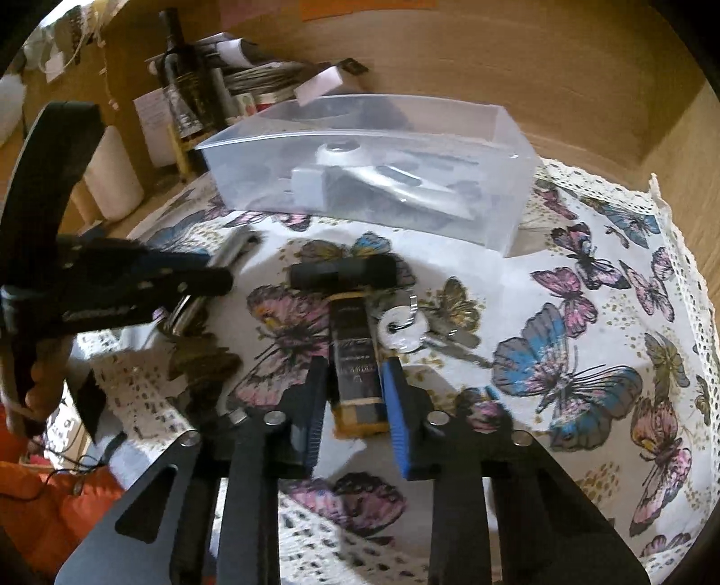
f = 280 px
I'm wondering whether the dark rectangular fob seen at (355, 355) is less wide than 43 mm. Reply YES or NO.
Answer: YES
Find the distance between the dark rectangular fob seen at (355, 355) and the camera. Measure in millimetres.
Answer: 121 mm
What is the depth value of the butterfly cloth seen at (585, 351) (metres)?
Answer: 0.117 m
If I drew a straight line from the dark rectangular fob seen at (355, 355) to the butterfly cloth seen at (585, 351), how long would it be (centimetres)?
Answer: 13.4 cm
